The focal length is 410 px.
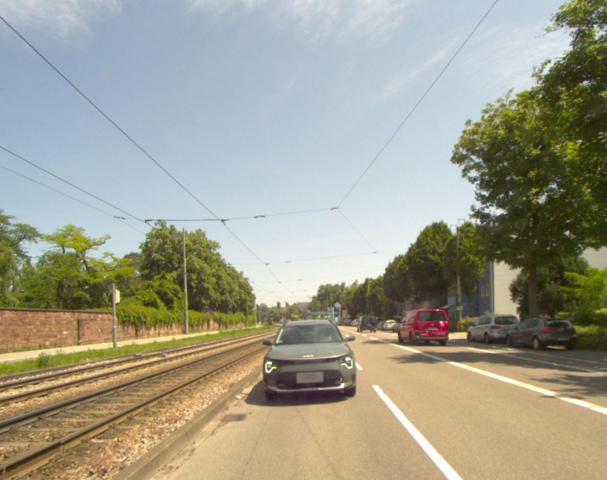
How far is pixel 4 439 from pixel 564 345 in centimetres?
1974

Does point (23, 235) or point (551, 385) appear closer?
point (551, 385)

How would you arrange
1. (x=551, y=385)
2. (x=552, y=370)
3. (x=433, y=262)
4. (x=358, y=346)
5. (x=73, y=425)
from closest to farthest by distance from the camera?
(x=73, y=425), (x=551, y=385), (x=552, y=370), (x=358, y=346), (x=433, y=262)

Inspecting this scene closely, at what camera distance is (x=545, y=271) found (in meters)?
29.3

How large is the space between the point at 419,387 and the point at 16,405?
8.67 meters

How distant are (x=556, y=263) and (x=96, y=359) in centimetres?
2551

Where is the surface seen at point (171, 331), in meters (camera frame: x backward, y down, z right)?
(-40.49, 9.17, -13.10)

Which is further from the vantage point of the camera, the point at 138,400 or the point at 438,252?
the point at 438,252

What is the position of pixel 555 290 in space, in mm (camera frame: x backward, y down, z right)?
(-28183, 3533, 17614)

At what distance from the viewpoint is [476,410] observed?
651 centimetres

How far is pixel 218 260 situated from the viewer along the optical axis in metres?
72.7

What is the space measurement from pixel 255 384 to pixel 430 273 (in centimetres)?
4304

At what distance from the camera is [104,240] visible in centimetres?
5468

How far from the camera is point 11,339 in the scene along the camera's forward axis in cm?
1912

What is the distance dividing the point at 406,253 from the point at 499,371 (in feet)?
181

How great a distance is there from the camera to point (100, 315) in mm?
27100

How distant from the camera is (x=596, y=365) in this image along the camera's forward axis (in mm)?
12924

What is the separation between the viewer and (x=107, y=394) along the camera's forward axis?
886 cm

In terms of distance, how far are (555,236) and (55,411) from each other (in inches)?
1050

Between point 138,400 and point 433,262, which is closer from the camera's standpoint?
point 138,400

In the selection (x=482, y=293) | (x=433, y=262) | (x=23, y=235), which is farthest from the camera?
(x=23, y=235)

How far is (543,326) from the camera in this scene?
17706mm

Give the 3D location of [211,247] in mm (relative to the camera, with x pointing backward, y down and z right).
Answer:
(-75350, 1790, -16273)
